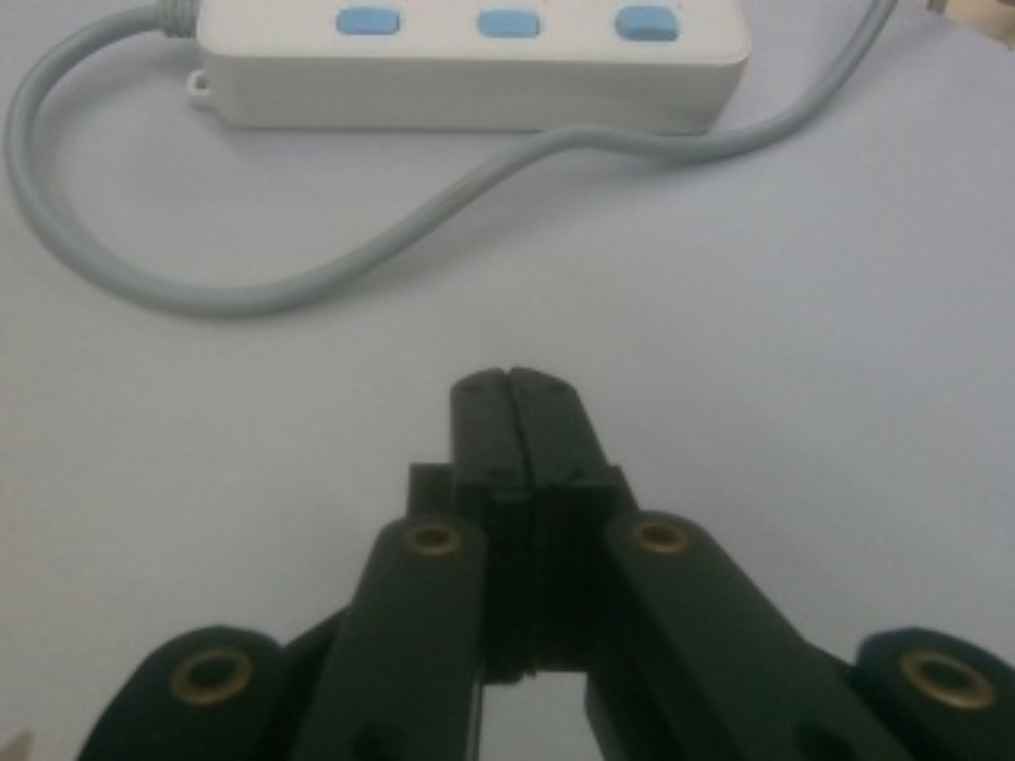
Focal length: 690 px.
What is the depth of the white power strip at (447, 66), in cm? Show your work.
Real size ≈ 16.0 cm
Opposite edges: (204, 66), (743, 66)
Size in pixels = 743 - 204 = 539 px
Depth = focal length × real size / size in pixels = 690 × 16.0 / 539 = 20.5 cm
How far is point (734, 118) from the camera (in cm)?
23.4
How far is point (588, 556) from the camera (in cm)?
7.8
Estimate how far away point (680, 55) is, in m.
0.204
